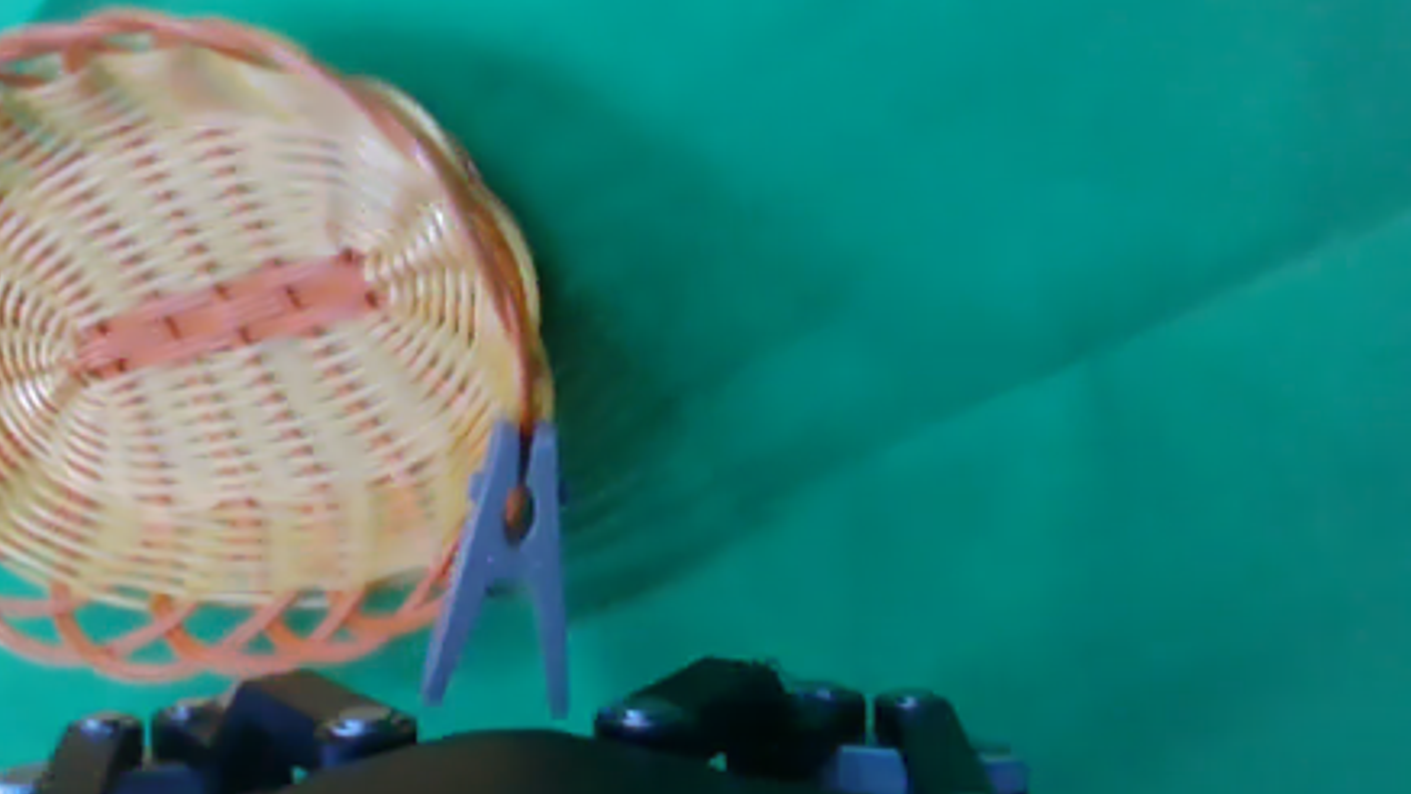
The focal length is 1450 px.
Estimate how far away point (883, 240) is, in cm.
27.4
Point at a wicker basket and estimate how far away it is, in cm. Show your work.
Position in the image: (172, 353)
Opposite edges: (119, 15), (213, 673)
Span in the image = sqrt((213 - 119)**2 + (673 - 15)**2) = 665 px
Actual span ~ 15.1 cm
Depth = focal length * actual span / span in the image = 1450 * 15.1 / 665 = 32.9 cm
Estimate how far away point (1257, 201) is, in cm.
24.3
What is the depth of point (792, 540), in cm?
30.4
